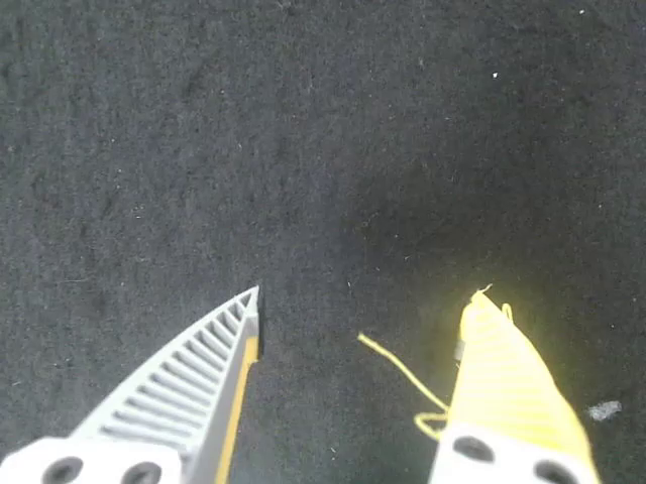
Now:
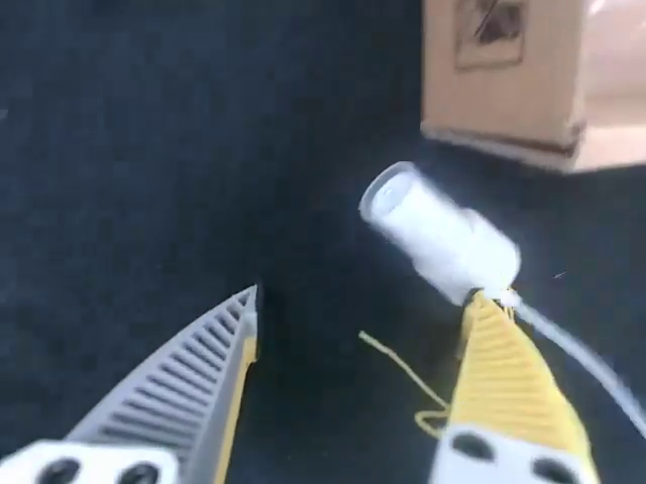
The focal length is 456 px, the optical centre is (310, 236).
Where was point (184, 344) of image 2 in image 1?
on the gripper
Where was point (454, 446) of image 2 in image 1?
on the gripper
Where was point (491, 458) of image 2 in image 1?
on the gripper
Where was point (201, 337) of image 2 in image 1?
on the gripper
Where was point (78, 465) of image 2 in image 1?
on the gripper
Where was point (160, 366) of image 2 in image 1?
on the gripper
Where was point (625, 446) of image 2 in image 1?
out of view
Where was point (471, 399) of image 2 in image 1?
on the gripper
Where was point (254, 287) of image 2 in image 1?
on the gripper
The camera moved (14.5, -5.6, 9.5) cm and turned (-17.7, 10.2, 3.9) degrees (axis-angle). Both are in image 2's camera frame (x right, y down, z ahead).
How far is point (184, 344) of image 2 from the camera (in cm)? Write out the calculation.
Match in image 1: it moves with the camera, so can't triangulate
Estimated depth ~ 10.2 cm
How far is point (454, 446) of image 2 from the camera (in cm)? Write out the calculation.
Match in image 1: it moves with the camera, so can't triangulate
Estimated depth ~ 7.6 cm
